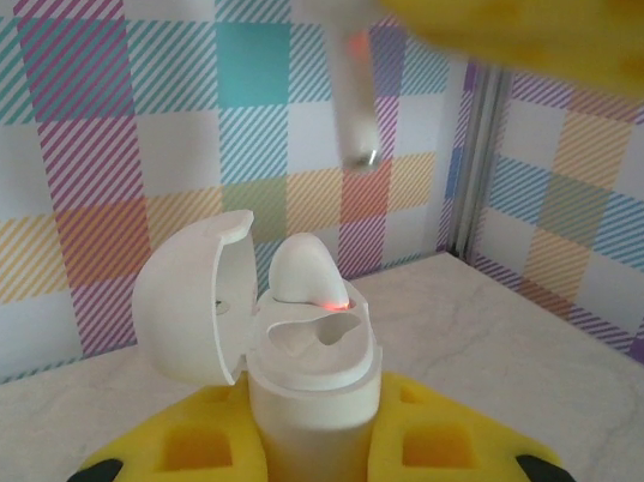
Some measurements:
Please determine how far apart point (286, 313) and point (238, 463) are.
a: 1.4 cm
b: 2.6 cm
b

Tell me if point (286, 313) is farther away than point (584, 282).
a: Yes
b: No
b

Find the depth of point (575, 421).
a: 17.0 cm
b: 28.4 cm
c: 47.4 cm
d: 79.0 cm
c

Now find how far point (575, 421) is from point (584, 282).
a: 18.4 cm
b: 26.5 cm
c: 54.8 cm
d: 38.1 cm
b

How much distance separates the camera from point (167, 259)?
a: 4.3 cm
b: 7.2 cm
b

How far is point (248, 342) from me, looking through this camera?
a: 7.4 cm
b: 1.8 cm
c: 3.6 cm
a

quick check: point (530, 163) or point (238, 463) closer to cam?
a: point (530, 163)
b: point (238, 463)
b

